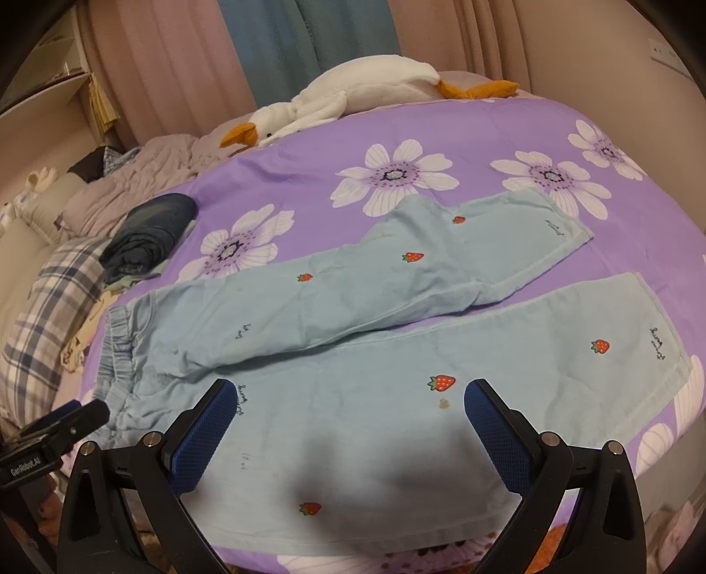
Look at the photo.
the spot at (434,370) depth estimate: 0.211 meters
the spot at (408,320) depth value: 0.242 meters
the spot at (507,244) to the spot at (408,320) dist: 0.159 meters
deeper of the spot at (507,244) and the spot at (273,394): the spot at (507,244)
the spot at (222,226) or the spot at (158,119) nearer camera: the spot at (222,226)
